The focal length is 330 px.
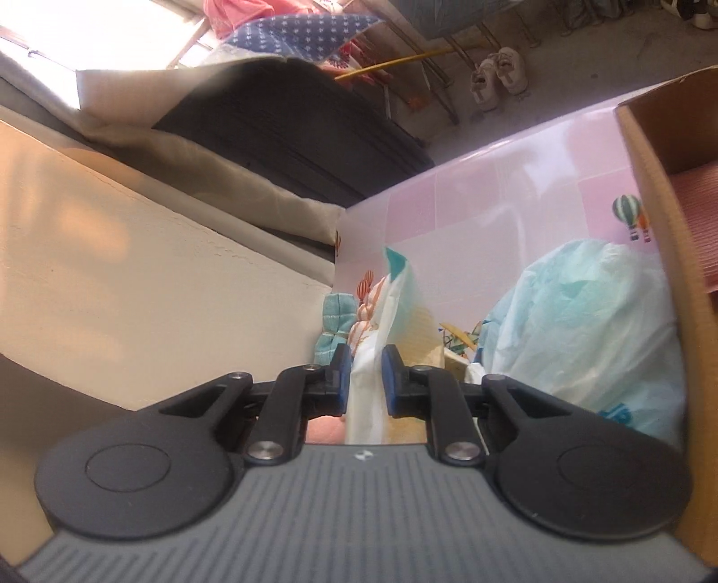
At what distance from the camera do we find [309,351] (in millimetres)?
535

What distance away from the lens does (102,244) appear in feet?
1.106

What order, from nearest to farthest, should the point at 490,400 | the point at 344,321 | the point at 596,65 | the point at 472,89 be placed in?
1. the point at 490,400
2. the point at 344,321
3. the point at 596,65
4. the point at 472,89

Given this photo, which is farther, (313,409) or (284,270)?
(284,270)

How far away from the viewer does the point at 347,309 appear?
1.478 feet

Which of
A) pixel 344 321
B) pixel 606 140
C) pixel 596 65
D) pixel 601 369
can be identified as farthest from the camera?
pixel 596 65

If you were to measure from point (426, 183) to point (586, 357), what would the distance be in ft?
1.254

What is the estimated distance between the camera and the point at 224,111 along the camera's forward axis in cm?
52.3

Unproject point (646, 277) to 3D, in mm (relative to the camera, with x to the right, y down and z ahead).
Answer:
(172, 0, 151)

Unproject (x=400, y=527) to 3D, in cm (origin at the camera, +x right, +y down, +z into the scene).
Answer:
(0.5, 3.5, 3.7)

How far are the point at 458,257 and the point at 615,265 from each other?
239 millimetres

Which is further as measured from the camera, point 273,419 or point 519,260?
point 519,260

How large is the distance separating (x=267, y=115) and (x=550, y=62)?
100.8 cm

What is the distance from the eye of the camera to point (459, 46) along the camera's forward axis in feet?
3.539

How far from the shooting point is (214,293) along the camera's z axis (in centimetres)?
44.2

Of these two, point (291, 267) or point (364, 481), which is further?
point (291, 267)

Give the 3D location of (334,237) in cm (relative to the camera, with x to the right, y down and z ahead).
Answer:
(-5.6, -7.4, 60.5)

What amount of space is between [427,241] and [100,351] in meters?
0.457

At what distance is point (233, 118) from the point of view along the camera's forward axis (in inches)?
21.26

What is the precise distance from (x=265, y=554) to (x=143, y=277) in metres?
0.444

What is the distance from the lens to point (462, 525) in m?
0.036

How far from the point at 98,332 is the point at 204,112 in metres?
0.402

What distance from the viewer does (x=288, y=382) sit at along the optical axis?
8.7cm
